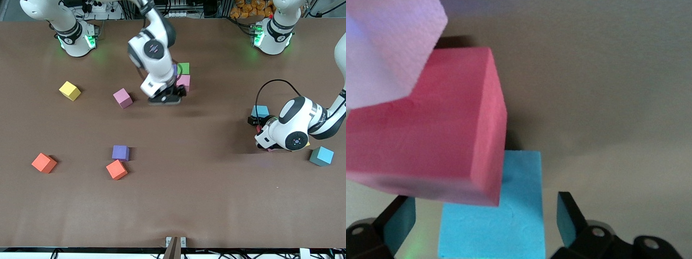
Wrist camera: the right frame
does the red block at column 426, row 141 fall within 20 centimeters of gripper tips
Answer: Yes.
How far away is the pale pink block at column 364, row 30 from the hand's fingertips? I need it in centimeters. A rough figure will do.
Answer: 14 centimeters.
